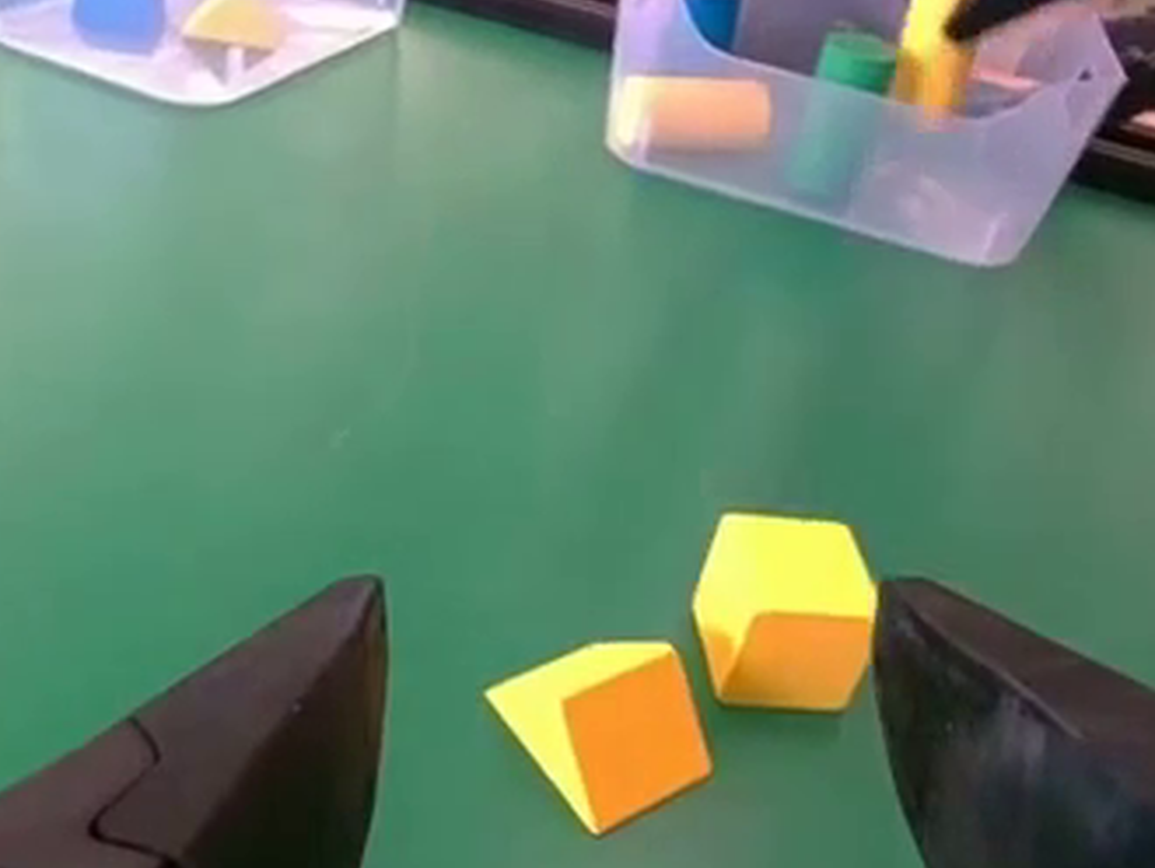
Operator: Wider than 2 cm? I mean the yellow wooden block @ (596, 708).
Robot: Yes
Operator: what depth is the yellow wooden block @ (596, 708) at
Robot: About 21.8 cm
